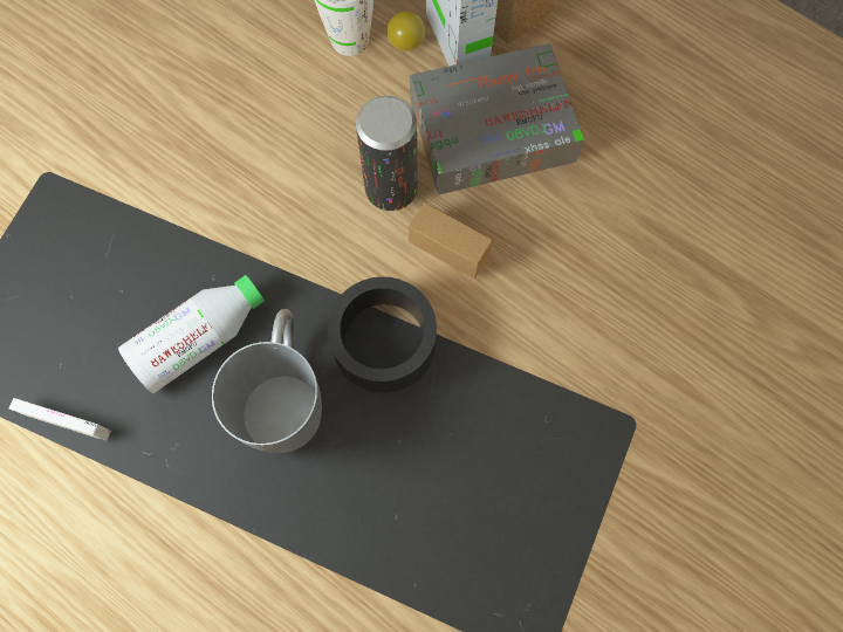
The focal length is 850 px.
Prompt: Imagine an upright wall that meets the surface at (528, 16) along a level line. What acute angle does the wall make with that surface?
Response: 0°

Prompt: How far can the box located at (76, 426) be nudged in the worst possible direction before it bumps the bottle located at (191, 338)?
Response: 5.2 cm

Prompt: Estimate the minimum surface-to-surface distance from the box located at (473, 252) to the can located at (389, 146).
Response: 2.0 cm

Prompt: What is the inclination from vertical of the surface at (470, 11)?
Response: 0°

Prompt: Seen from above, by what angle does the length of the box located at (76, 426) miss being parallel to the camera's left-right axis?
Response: 17°

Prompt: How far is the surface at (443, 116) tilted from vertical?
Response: 90°

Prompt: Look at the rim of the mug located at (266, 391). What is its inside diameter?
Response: 8.4 cm

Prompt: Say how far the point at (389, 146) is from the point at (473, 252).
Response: 13.3 cm

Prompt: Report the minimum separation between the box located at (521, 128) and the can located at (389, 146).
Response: 1.7 cm

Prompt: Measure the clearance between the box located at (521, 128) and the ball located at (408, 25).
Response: 5.0 cm

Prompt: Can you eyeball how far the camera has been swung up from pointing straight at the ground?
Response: 17°

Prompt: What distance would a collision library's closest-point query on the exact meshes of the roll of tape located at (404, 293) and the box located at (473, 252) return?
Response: 5.1 cm

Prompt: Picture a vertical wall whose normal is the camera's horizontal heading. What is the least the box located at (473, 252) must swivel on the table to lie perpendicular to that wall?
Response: 59°

